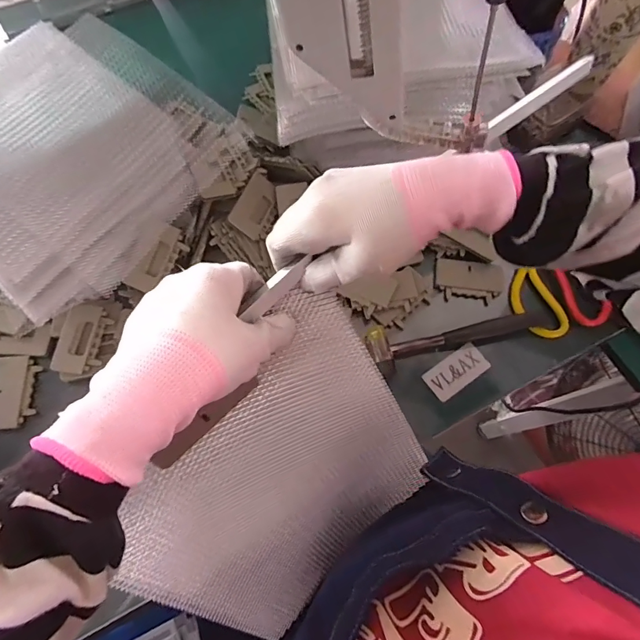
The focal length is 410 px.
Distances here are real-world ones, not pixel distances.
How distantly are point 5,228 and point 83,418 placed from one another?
15.38 inches

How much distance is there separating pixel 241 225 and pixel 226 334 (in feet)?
1.00

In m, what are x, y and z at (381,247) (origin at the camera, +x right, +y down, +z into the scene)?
(0.037, -0.043, 0.248)

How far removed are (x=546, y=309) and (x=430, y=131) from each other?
345 millimetres

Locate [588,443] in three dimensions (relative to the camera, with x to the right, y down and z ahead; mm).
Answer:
(522, 240, 802)

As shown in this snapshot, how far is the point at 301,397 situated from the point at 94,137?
1.330ft

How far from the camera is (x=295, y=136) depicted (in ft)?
1.69

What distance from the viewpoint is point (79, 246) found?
461mm

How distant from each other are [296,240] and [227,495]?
0.818 feet

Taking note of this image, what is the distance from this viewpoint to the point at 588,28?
58.1cm

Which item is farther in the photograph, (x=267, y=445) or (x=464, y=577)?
(x=267, y=445)

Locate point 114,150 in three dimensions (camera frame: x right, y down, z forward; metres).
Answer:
(-0.247, -0.205, 0.498)

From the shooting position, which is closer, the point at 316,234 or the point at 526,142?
the point at 316,234

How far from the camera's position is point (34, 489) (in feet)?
0.54

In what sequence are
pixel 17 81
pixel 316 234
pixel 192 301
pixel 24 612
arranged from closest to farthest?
pixel 24 612, pixel 192 301, pixel 316 234, pixel 17 81

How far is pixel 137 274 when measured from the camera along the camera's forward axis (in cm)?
49.5

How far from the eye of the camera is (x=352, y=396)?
1.257ft

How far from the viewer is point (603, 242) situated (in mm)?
252

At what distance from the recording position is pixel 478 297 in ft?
1.78

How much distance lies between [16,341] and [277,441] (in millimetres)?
372

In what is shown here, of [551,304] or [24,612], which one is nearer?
[24,612]

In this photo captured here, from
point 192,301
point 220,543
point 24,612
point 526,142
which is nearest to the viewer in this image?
point 24,612

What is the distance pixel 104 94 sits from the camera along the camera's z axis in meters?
0.51
